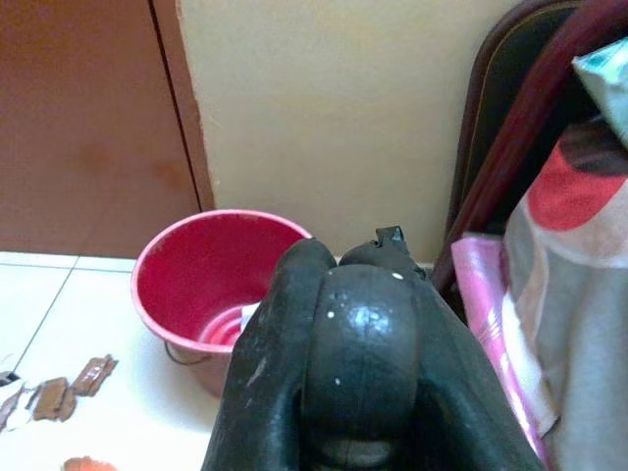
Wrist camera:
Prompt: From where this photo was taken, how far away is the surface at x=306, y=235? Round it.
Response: 67 cm.

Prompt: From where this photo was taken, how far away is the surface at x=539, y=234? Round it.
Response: 48 cm.

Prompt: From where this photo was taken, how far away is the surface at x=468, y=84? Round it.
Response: 57 cm.

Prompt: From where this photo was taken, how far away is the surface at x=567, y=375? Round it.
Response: 40 cm.

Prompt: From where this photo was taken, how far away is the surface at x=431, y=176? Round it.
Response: 70 cm.

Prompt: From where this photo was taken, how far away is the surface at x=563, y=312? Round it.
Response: 42 cm.

